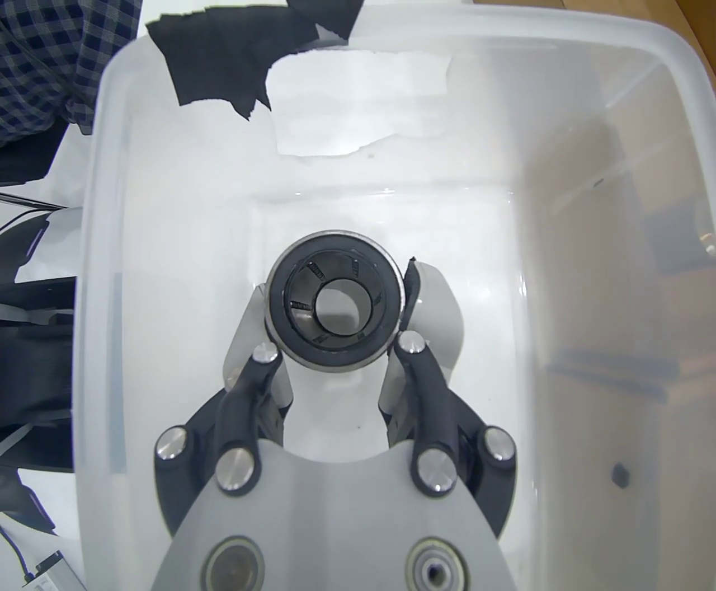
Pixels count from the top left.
Operator: Could you estimate how far the paper label is from the camera?
Robot: 108 mm
Operator: Could you estimate how far the small black nut is from the camera?
Robot: 102 mm
Operator: What does the paper label measure lengthwise?
Robot: 70 mm
